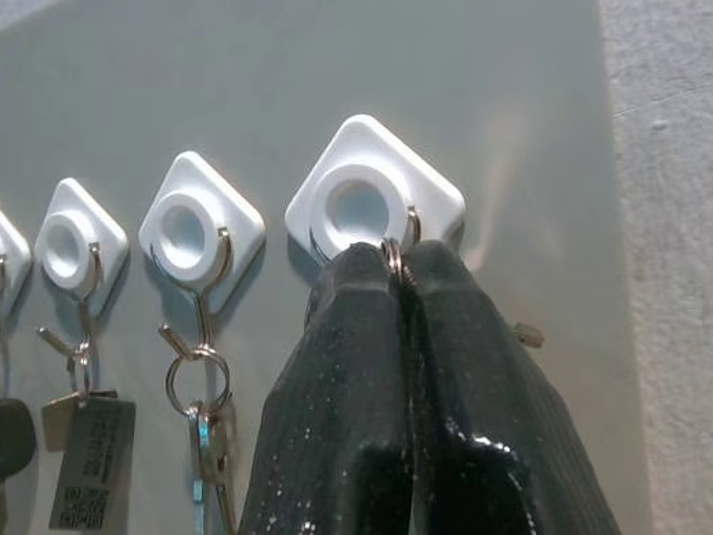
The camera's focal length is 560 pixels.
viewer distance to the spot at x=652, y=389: 13cm
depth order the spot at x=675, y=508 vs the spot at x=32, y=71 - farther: The spot at x=32, y=71
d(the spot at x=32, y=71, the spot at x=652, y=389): 24cm
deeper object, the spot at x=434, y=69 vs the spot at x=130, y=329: The spot at x=130, y=329
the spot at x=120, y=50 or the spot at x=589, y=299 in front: The spot at x=589, y=299
